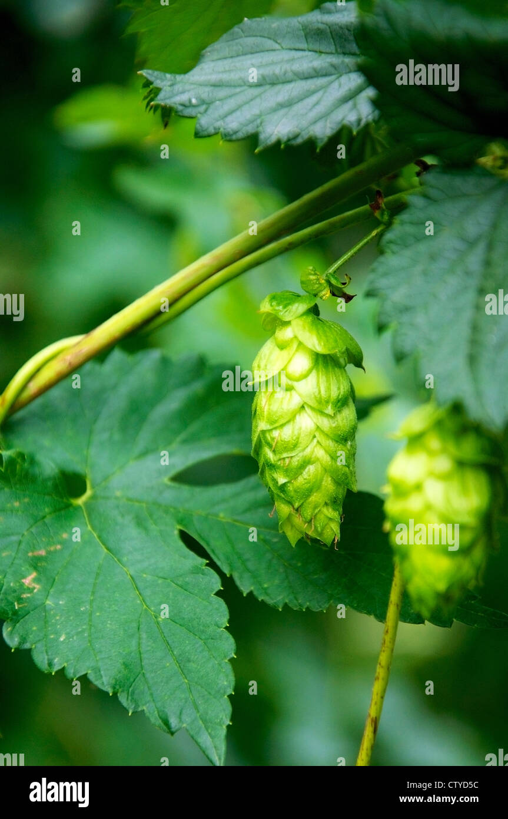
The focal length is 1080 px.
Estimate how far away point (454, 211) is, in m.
0.172
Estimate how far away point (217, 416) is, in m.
0.255
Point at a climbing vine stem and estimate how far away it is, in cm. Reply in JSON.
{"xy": [383, 669], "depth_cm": 18.8}
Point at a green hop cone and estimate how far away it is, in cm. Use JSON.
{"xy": [306, 416], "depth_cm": 18.3}
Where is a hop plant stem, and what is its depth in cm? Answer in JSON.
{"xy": [215, 266], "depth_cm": 20.5}
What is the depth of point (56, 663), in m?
0.204
